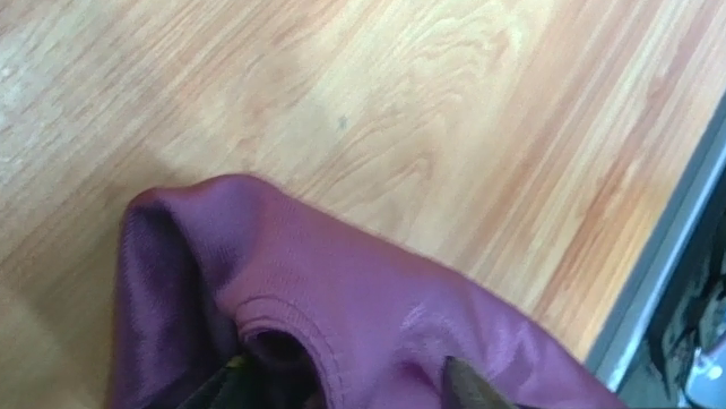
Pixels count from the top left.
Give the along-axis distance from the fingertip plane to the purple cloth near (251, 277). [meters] Approx. 0.007 m
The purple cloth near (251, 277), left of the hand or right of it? Left
